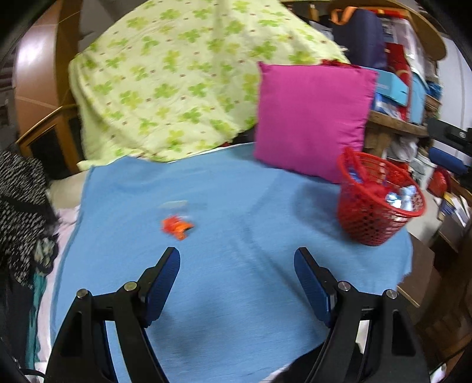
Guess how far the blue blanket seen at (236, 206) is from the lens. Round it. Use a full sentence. Looking through the camera, the blue blanket seen at (236, 206) is about 45 cm away.
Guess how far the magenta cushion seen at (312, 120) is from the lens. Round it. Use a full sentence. Looking through the camera, the magenta cushion seen at (312, 120) is about 43 cm away.
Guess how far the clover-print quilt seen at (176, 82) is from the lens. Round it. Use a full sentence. Looking through the camera, the clover-print quilt seen at (176, 82) is about 81 cm away.
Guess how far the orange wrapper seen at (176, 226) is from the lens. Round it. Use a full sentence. Looking through the camera, the orange wrapper seen at (176, 226) is about 38 cm away.
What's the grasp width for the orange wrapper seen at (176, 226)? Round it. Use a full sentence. A gripper closing on the orange wrapper seen at (176, 226) needs an opening of about 5 cm.
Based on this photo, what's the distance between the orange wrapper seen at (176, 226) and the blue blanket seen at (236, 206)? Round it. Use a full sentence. Measured point to point, the orange wrapper seen at (176, 226) and the blue blanket seen at (236, 206) are 15 cm apart.
